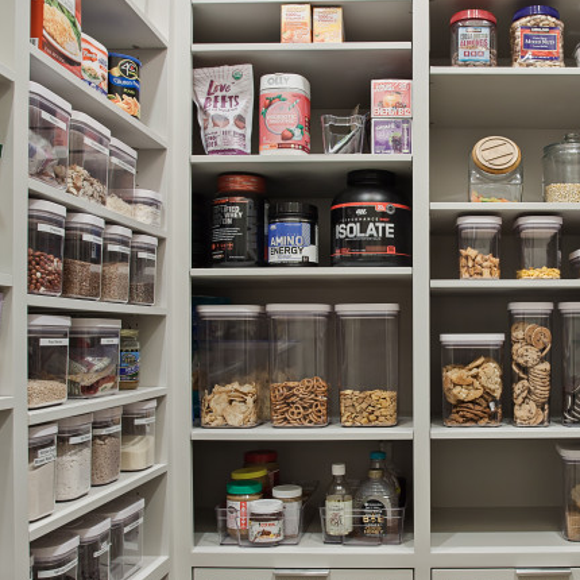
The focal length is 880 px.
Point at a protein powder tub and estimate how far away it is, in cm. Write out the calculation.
Position in the image: (371, 223)
Opposite edges: (368, 170), (374, 265)
Size in the image = sqrt((374 - 368)**2 + (265 - 170)**2) = 95 px
Real size ~ 24.0 cm
Depth = focal length * real size / size in the image = 880 * 24.0 / 95 = 222.3 cm
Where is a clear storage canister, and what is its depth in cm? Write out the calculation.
Position in the image: (367, 363)
Opposite edges: (366, 302), (368, 425)
Size in the image = sqrt((368 - 366)**2 + (425 - 302)**2) = 123 px
Real size ~ 32.2 cm
Depth = focal length * real size / size in the image = 880 * 32.2 / 123 = 230.4 cm
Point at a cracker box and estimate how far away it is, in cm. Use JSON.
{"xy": [55, 10], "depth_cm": 167.2}
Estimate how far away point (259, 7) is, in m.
2.227
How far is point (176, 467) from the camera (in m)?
2.227
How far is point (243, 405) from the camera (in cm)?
226.2
